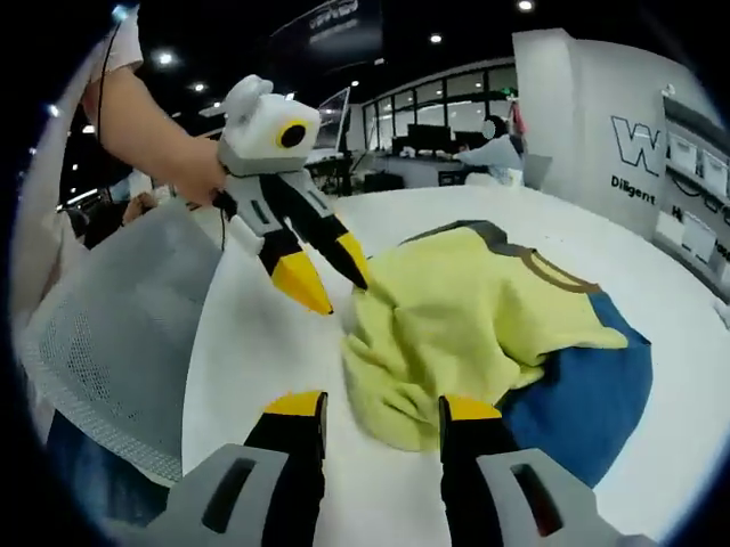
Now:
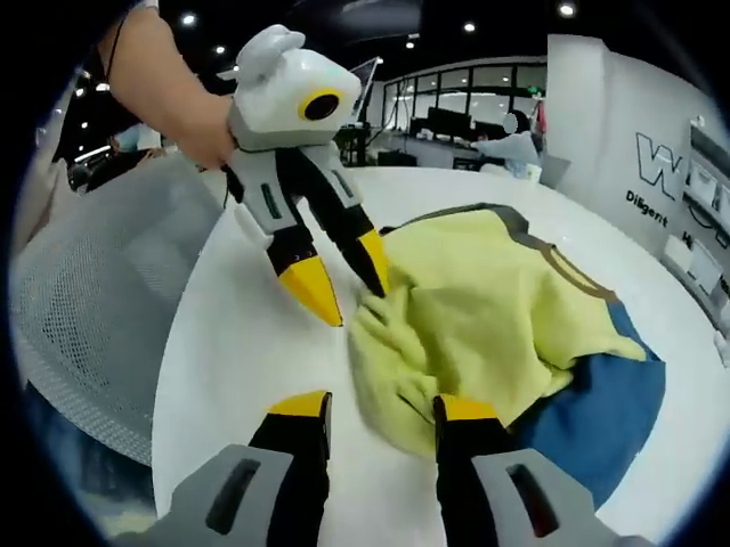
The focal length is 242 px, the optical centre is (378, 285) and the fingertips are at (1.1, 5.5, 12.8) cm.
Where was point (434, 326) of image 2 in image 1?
[413, 339]
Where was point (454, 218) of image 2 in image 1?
[432, 239]
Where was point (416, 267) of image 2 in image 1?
[397, 288]
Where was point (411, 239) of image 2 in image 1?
[392, 264]
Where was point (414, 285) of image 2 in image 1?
[396, 305]
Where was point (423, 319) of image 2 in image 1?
[404, 334]
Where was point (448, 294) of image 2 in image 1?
[426, 309]
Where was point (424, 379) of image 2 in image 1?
[408, 387]
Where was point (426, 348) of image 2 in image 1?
[407, 363]
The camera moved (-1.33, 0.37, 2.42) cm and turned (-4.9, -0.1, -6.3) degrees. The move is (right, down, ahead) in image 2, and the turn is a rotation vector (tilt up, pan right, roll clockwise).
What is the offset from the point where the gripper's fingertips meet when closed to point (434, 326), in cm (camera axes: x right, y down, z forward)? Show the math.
In image 1: (413, 339)
Lens distortion: small
Without the rotation = (413, 339) rotated by (4.9, 0.1, 6.3) degrees = (408, 321)
Shift in x = 408 - 434 = -26 px
Pixels from centre = 408 - 378 = 30 px
Depth = (focal length × move right - pixels from centre × move ahead) / shift = (242 × (-1.33) - 30 × 2.42) / (-26) = (-321.86 - 72.6) / (-26) = -394.46 / (-26) = 15.2 cm
Right of the camera = (x - centre x) × depth / focal length = (434 - 378) × 15.2 / 242 = 3.5 cm
Down from the camera = (y - centre y) × depth / focal length = (326 - 285) × 15.2 / 242 = 2.6 cm
From the fingertips = (right, down, depth) - fingertips = (3.5, 2.6, 15.2) - (1.1, 5.5, 12.8) = (2.4, -2.9, 2.4) cm
Between the fingers? no
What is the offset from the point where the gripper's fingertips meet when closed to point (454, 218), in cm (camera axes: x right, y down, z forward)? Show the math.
In image 1: (432, 239)
Lens distortion: too large to triangulate
Depth ≈ 26.0 cm
Right of the camera ≈ 8.7 cm
Down from the camera ≈ -7.7 cm
From the fingertips = (right, down, depth) - fingertips = (8.7, -7.7, 26.0) - (1.1, 5.5, 12.8) = (7.6, -13.2, 13.2) cm
Between the fingers? no
